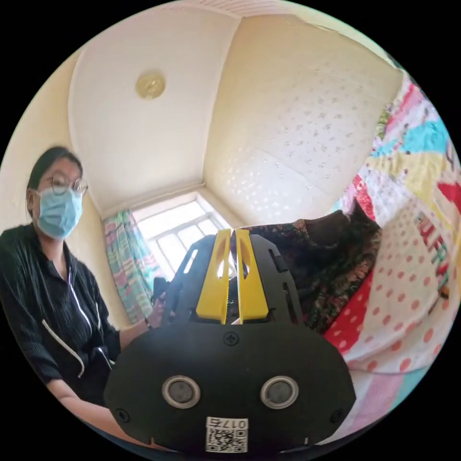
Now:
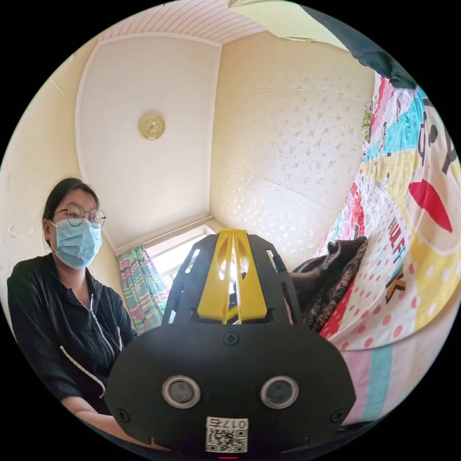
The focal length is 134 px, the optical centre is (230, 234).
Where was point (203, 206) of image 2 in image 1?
[196, 173]
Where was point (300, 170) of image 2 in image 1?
[304, 149]
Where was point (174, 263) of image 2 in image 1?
[161, 229]
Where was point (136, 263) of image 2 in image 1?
[122, 227]
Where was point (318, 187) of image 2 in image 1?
[319, 170]
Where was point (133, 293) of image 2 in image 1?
[117, 258]
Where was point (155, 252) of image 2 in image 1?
[142, 216]
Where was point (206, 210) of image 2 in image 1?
[199, 177]
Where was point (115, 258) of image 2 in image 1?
[101, 222]
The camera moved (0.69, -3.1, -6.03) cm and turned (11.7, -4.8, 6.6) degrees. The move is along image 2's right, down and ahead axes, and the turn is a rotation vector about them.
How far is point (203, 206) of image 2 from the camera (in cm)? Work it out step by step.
Match in image 1: (196, 173)
Lens distortion: too large to triangulate
Depth ≈ 326.2 cm
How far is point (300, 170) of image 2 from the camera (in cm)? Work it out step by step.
Match in image 1: (304, 149)
Lens distortion: too large to triangulate
Depth ≈ 149.3 cm
